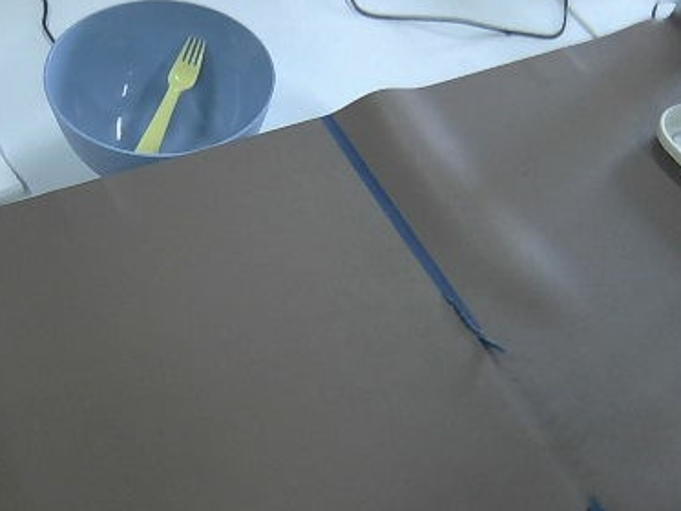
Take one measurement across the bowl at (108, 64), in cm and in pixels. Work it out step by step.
True span ≈ 19.1 cm
Opposite edges: (51, 107), (263, 48)
Span in the image = √((263 − 51)² + (107 − 48)²) = 220 px
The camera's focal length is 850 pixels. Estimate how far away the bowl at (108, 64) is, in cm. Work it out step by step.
Distance = focal length × true span ÷ span in the image = 850 × 19.1 ÷ 220 = 73.8 cm
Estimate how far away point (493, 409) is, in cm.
54.9
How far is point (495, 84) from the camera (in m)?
0.719
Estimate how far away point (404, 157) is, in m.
0.666
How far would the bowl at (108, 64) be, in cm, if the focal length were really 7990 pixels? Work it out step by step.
Distance = focal length × true span ÷ span in the image = 7990 × 19.1 ÷ 220 = 693.7 cm
